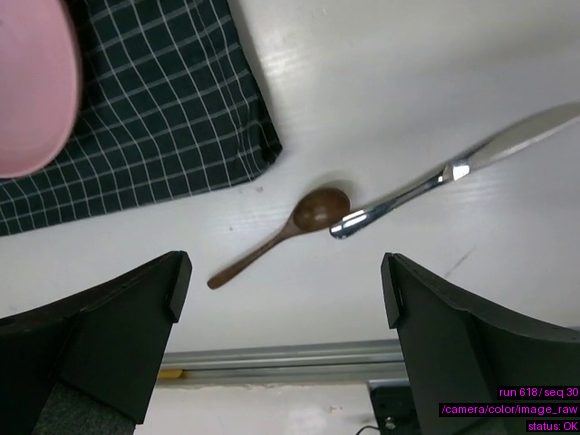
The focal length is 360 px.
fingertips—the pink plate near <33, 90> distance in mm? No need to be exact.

258 mm.

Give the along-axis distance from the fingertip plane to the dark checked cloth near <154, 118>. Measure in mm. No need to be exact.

142 mm.

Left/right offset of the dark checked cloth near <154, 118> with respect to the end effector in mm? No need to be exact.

Left: 102 mm.

